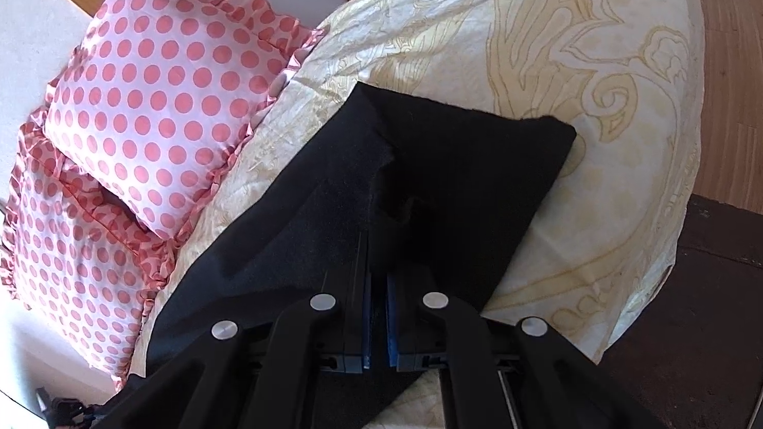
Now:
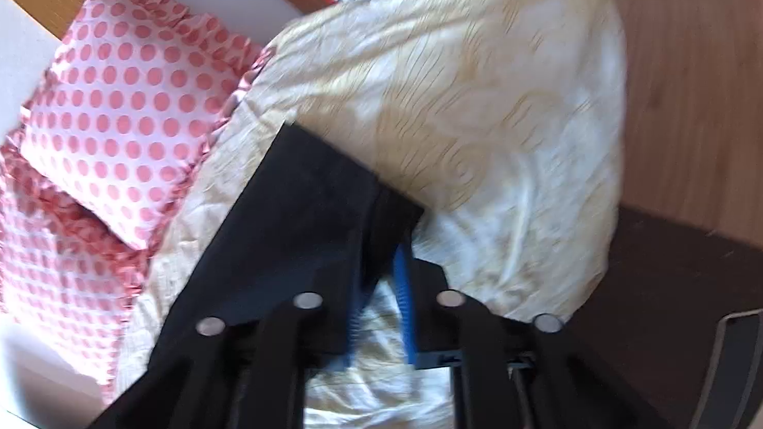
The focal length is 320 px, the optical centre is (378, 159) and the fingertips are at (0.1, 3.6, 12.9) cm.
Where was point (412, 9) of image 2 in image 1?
out of view
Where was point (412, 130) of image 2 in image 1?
[535, 67]
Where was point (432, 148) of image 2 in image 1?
[566, 82]
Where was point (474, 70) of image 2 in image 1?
[589, 10]
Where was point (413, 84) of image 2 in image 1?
[523, 28]
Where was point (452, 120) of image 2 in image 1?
[582, 55]
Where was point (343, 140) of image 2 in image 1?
[443, 89]
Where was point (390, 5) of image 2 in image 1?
out of view
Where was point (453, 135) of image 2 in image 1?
[588, 69]
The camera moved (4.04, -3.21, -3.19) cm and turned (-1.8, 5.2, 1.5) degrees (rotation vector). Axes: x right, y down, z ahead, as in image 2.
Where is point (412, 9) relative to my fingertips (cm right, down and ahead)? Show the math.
Same point in image 1: out of view, so can't triangulate
Estimated depth ~ 22.9 cm
Right of the camera ~ 2.7 cm
Down from the camera ~ -11.8 cm
Offset = (right, down, depth) - fingertips = (2.7, -11.8, 22.9) - (0.1, 3.6, 12.9) = (2.6, -15.4, 10.0) cm
Between the fingers? no
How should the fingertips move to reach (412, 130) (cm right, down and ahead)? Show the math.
Same point in image 1: (535, 67)
Lens distortion: too large to triangulate
Estimated depth ~ 16.3 cm
Right of the camera = (x - centre x) * depth / focal length = (412 - 378) * 16.3 / 320 = 1.7 cm
Down from the camera = (y - centre y) * depth / focal length = (130 - 159) * 16.3 / 320 = -1.5 cm
Offset = (right, down, depth) - fingertips = (1.7, -1.5, 16.3) - (0.1, 3.6, 12.9) = (1.6, -5.1, 3.4) cm
Between the fingers? no
